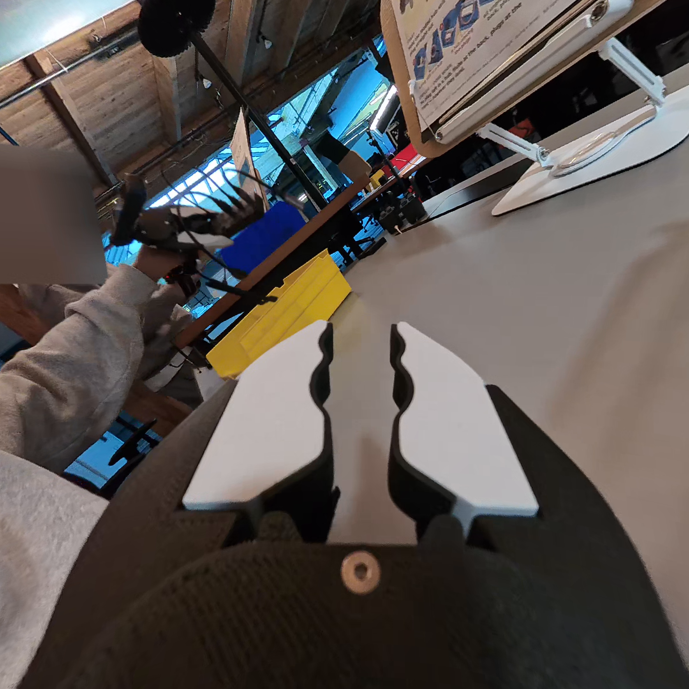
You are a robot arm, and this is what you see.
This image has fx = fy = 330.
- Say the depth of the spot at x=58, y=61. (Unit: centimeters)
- 319.3 centimeters
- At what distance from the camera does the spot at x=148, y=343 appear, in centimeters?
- 122.3 centimeters
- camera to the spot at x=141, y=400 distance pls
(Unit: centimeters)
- 184.0 centimeters
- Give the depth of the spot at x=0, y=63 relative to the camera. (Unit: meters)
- 1.741 meters
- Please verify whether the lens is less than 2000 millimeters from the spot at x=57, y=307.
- yep
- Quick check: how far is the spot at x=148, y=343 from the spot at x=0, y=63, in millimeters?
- 1788 millimeters
